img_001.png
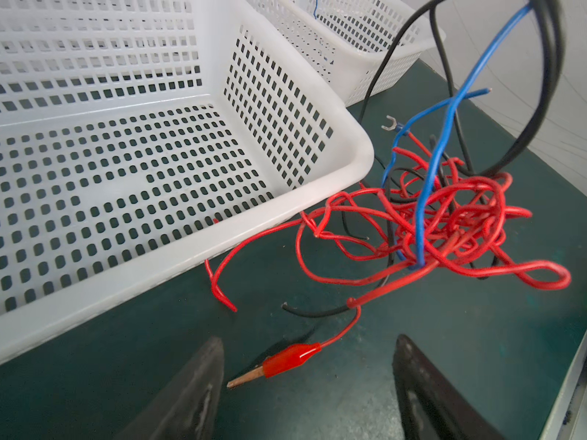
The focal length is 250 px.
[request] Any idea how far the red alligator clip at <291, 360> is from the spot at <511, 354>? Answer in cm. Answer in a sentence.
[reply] The real-world distance between the red alligator clip at <291, 360> and the spot at <511, 354> is approximately 22.8 cm.
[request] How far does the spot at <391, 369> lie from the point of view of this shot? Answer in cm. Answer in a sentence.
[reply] Looking through the camera, the spot at <391, 369> is about 20.8 cm away.
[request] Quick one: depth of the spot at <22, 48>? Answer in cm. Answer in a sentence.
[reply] The distance from the camera to the spot at <22, 48> is 20.3 cm.
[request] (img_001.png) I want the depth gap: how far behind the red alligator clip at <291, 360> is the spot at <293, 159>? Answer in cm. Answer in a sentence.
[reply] The spot at <293, 159> is more remote from the camera than the red alligator clip at <291, 360> by 6.2 cm.
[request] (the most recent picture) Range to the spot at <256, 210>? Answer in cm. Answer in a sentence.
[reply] The z-distance from the camera to the spot at <256, 210> is 13.7 cm.
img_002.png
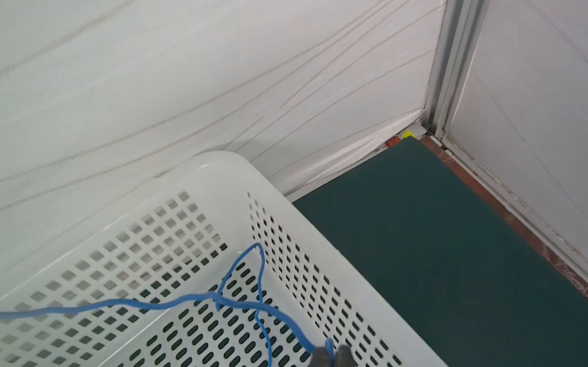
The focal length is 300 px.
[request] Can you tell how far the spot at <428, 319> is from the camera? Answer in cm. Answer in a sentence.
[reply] Seen from the camera, the spot at <428, 319> lies at a depth of 25.6 cm.
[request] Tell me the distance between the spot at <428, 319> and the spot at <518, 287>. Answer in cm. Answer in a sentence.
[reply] Going straight from the spot at <428, 319> to the spot at <518, 287> covers 9.1 cm.
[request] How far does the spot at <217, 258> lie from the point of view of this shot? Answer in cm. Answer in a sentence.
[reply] The depth of the spot at <217, 258> is 31.3 cm.
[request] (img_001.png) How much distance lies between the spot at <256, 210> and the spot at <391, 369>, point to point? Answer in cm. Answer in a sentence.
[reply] The 3D distance between the spot at <256, 210> and the spot at <391, 369> comes to 17.6 cm.
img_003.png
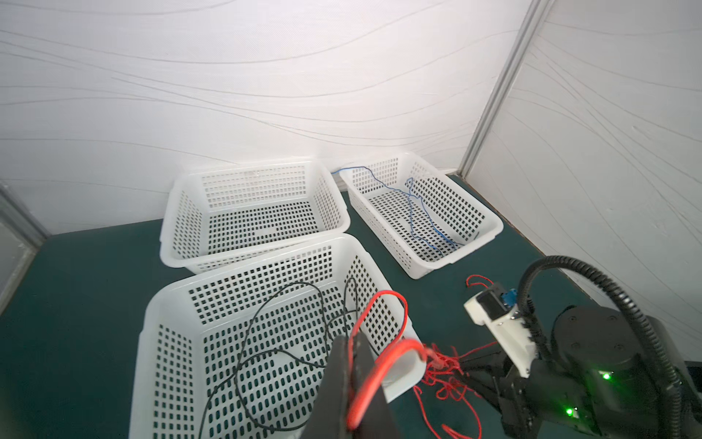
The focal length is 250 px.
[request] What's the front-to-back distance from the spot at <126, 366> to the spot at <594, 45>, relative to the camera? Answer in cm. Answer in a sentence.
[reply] Along the viewing axis, the spot at <594, 45> lies beyond the spot at <126, 366> by 15.1 cm.
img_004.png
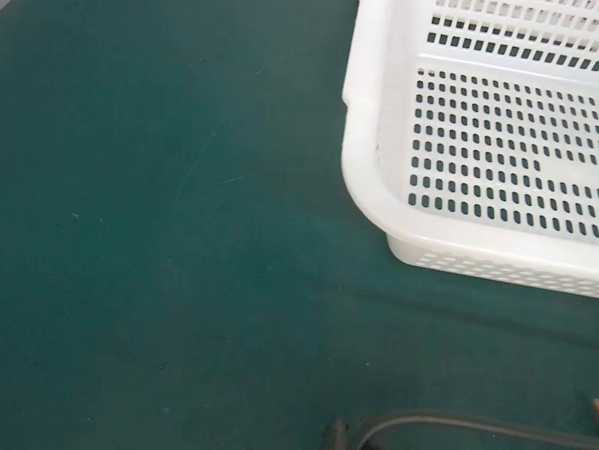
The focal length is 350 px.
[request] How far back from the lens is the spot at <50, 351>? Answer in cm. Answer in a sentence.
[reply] The range from the camera to the spot at <50, 351> is 21.6 cm.
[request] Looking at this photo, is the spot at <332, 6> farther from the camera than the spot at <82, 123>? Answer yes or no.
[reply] Yes
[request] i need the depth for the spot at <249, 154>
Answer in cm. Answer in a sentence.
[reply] The spot at <249, 154> lies at roughly 27.2 cm from the camera.
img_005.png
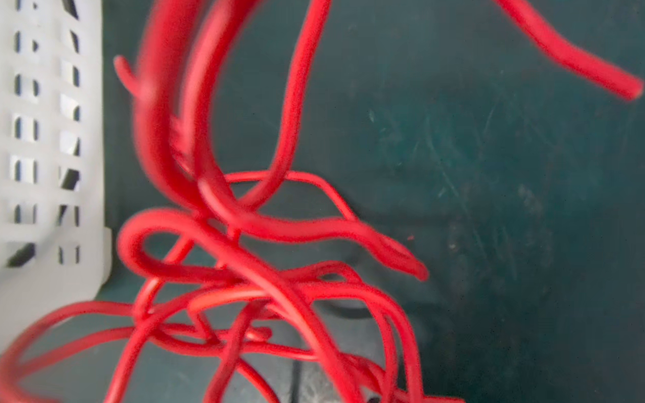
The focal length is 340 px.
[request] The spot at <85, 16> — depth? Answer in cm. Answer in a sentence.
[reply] Along the camera's viewing axis, the spot at <85, 16> is 14.5 cm out.
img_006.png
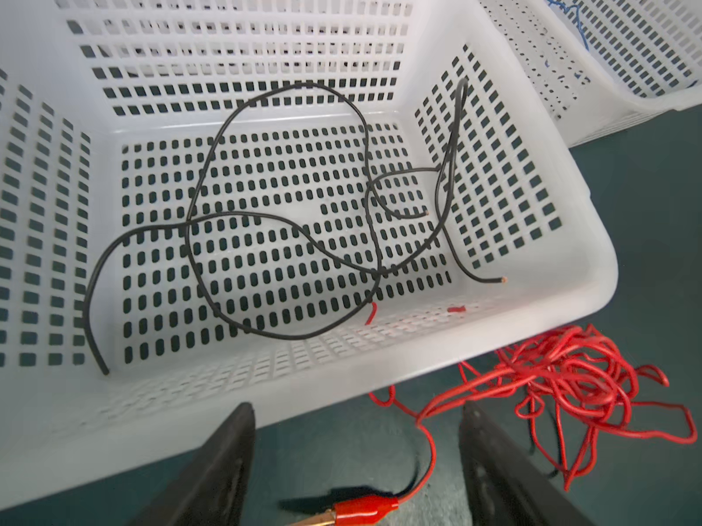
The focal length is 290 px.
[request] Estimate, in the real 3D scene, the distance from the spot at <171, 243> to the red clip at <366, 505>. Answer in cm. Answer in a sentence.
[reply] Between the spot at <171, 243> and the red clip at <366, 505>, the distance is 21.9 cm.
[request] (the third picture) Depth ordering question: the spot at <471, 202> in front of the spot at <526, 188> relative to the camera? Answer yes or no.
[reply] Yes
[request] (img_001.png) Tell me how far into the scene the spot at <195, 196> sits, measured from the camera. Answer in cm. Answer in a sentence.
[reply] The spot at <195, 196> has a depth from the camera of 24.7 cm.
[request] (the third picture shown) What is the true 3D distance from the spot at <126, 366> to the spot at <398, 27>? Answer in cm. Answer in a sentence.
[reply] The distance separating the spot at <126, 366> and the spot at <398, 27> is roughly 77.8 cm.
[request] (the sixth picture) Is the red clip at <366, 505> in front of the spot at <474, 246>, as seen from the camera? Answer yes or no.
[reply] Yes
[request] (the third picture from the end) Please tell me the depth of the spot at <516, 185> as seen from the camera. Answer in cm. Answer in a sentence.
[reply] From the lens, the spot at <516, 185> is about 24.7 cm away.
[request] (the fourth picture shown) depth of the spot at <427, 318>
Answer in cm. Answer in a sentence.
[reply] The depth of the spot at <427, 318> is 21.2 cm.
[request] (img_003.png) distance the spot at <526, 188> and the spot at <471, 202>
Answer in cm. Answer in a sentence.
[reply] A straight line from the spot at <526, 188> to the spot at <471, 202> would be 24.8 cm long.
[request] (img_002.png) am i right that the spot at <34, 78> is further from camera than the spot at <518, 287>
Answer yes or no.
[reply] No
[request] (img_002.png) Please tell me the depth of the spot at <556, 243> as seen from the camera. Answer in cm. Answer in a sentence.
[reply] The photo places the spot at <556, 243> at a depth of 31.3 cm.
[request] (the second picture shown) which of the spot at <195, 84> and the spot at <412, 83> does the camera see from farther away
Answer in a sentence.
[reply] Of the spot at <195, 84> and the spot at <412, 83>, the one farther from the camera is the spot at <412, 83>.
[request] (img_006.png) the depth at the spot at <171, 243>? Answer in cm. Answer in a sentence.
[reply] From where the picture was taken, the spot at <171, 243> is about 22.7 cm away.
